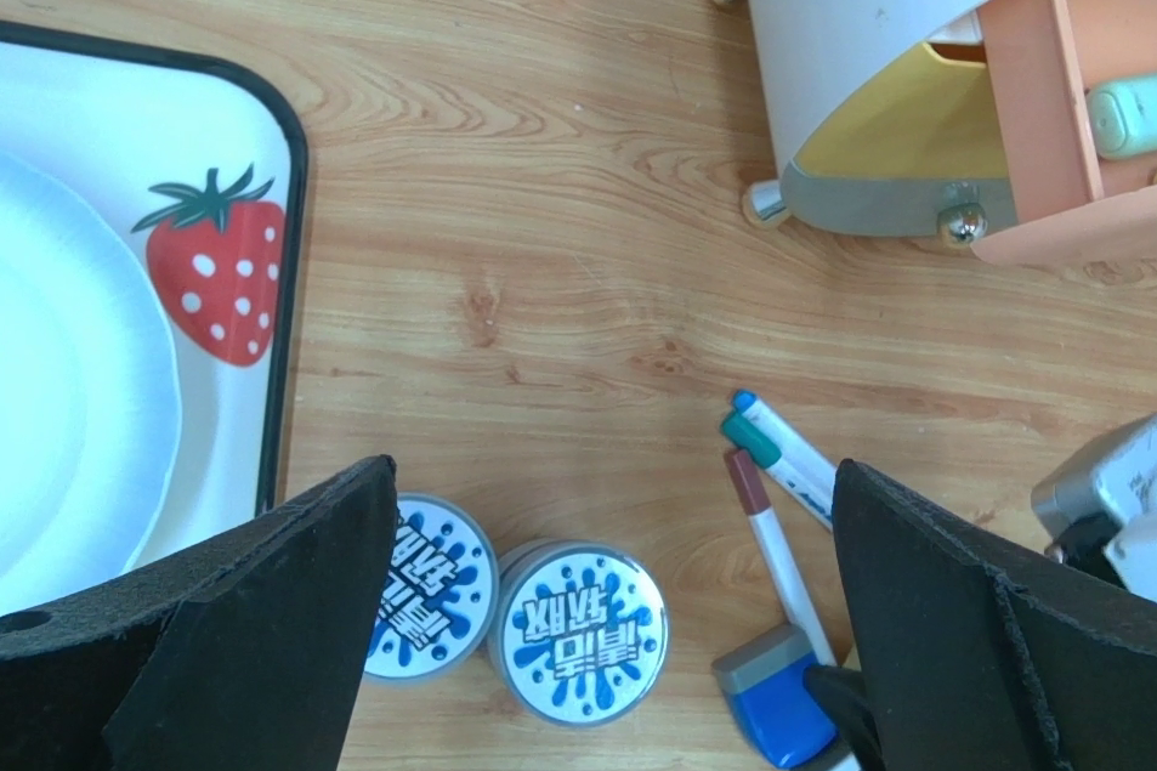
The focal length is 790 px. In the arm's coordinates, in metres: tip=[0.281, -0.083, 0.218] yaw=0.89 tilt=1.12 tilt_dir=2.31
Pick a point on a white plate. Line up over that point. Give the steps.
White plate: pixel (5, 396)
Spot straight below the gripper: (478, 526)
Error right in the image ≈ -0.178 m
Error up in the image ≈ 0.042 m
Image right, in the arm's axes = (cos(yaw), sin(yaw)) = (cos(0.89), sin(0.89)) = (0.629, 0.777)
Image up, in the arm's axes = (-sin(yaw), cos(yaw)) = (-0.777, 0.629)
Move = error right · image right + error up · image up = -0.178 · (0.629, 0.777) + 0.042 · (-0.777, 0.629) = (-0.145, -0.112) m
Goal = tip + move = (0.281, -0.083) + (-0.145, -0.112) = (0.136, -0.195) m
Distance to move = √((-0.145)² + (-0.112)²) = 0.183 m
Lined up before moving (within 0.02 m)? 0.183 ≥ 0.02, so no
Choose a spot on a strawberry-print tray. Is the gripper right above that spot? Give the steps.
Strawberry-print tray: pixel (156, 126)
Spot straight below the gripper: (478, 526)
Error right in the image ≈ -0.145 m
Error up in the image ≈ 0.161 m
Image right, in the arm's axes = (cos(yaw), sin(yaw)) = (cos(0.89), sin(0.89)) = (0.629, 0.777)
Image up, in the arm's axes = (-sin(yaw), cos(yaw)) = (-0.777, 0.629)
Move = error right · image right + error up · image up = -0.145 · (0.629, 0.777) + 0.161 · (-0.777, 0.629) = (-0.216, -0.011) m
Goal = tip + move = (0.281, -0.083) + (-0.216, -0.011) = (0.065, -0.094) m
Distance to move = √((-0.216)² + (-0.011)²) = 0.216 m
Lined up (within 0.02 m)? 0.216 ≥ 0.02, so no
